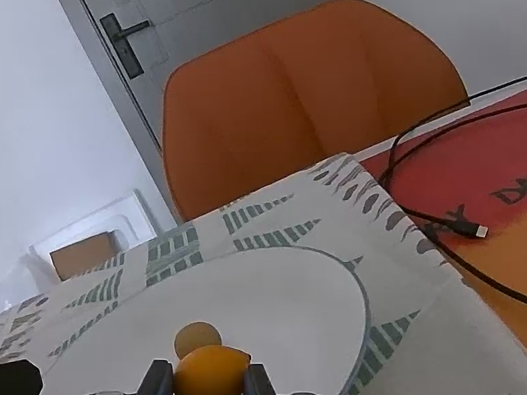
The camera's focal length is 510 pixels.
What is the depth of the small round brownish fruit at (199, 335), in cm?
29.9
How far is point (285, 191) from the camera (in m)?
0.51
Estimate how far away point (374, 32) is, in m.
0.70
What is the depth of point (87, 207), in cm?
176.9
